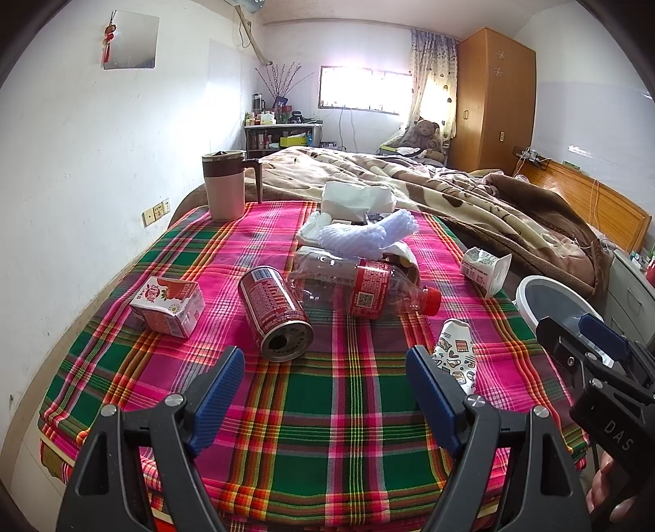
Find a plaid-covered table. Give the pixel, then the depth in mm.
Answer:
(319, 413), 176 mm

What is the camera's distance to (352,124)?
7.694 feet

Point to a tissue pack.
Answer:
(356, 199)

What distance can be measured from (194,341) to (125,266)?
4.143 ft

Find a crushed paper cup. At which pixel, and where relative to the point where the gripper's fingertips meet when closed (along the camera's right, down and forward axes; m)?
(455,355), offset (0.115, 0.028, 0.060)

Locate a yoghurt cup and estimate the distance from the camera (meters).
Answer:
[486, 268], 0.284 meters

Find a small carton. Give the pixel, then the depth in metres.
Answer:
(168, 301), 0.224 metres

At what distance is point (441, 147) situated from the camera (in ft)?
7.204

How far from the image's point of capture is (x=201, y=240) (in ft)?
1.276

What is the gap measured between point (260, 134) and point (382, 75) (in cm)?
146.7

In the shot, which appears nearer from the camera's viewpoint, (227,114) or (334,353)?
(334,353)

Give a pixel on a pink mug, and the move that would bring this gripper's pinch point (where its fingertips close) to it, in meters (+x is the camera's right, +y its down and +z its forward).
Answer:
(226, 186), offset (-0.182, -0.215, 0.296)

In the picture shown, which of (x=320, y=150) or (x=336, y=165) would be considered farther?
(x=320, y=150)

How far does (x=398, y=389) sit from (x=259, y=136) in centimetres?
263.0

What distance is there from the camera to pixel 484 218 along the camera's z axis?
0.695 m

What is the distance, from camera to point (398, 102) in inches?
83.72

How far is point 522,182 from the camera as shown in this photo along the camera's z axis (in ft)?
3.000

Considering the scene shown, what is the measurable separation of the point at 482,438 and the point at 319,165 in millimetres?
1285

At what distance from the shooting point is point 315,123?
2.140 m

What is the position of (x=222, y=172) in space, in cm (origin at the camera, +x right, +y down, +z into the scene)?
(-18.7, -20.4, 40.8)

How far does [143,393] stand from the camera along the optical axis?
0.167 meters

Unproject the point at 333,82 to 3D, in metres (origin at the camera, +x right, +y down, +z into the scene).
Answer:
(0.114, -2.143, 2.080)

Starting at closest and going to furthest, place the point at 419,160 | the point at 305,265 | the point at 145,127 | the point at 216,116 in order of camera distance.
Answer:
the point at 305,265 < the point at 145,127 < the point at 216,116 < the point at 419,160
